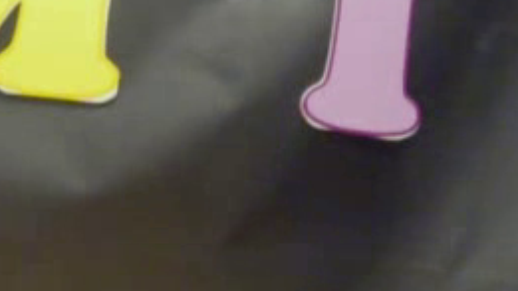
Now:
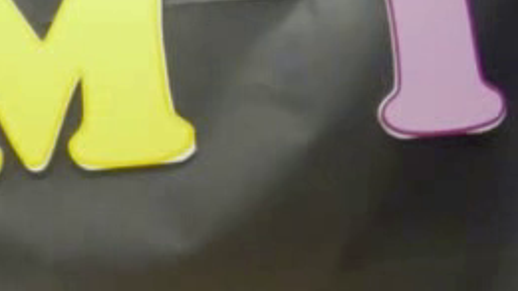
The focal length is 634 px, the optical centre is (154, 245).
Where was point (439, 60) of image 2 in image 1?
[370, 65]
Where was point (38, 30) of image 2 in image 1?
out of view
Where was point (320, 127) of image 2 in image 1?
[242, 101]
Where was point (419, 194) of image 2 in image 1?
[318, 186]
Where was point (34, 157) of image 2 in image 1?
out of view
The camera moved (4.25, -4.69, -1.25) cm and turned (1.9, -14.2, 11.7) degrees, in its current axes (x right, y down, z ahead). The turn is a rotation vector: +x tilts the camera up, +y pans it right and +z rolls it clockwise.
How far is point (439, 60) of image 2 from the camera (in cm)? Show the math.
Match in image 1: (370, 65)
Lens distortion: too large to triangulate
Estimated depth ~ 61.5 cm
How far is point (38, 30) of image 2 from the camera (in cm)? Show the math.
Match in image 1: out of view, so can't triangulate
Estimated depth ~ 75.3 cm
